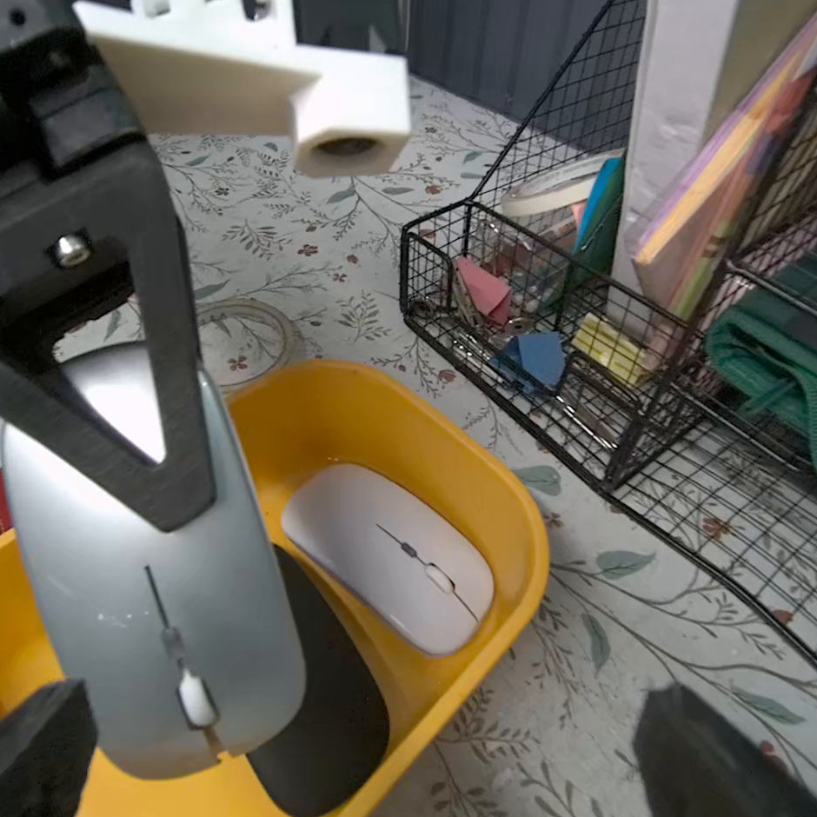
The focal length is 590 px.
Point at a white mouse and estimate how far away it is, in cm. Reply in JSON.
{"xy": [354, 520], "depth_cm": 28.2}
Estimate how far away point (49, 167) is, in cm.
11.6
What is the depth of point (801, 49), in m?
0.247
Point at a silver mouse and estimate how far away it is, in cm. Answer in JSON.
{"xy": [168, 618], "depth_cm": 13.7}
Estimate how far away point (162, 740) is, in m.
0.146
